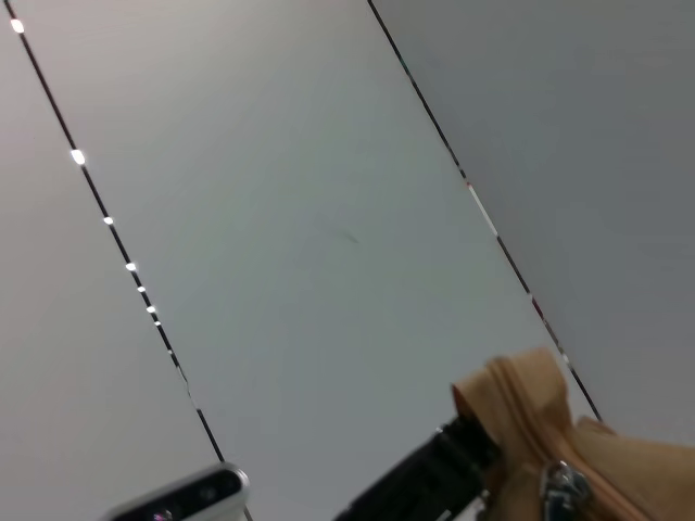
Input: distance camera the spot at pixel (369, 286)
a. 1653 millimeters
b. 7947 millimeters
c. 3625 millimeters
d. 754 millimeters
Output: d.
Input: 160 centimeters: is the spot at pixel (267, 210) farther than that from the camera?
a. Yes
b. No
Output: b.
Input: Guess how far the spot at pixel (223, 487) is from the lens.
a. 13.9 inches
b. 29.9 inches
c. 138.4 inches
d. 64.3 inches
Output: a.
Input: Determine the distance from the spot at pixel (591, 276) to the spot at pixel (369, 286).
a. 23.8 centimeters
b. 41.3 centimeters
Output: a.
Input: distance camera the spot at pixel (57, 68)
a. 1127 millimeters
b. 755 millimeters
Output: b.
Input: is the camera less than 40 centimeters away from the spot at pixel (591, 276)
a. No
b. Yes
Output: a.
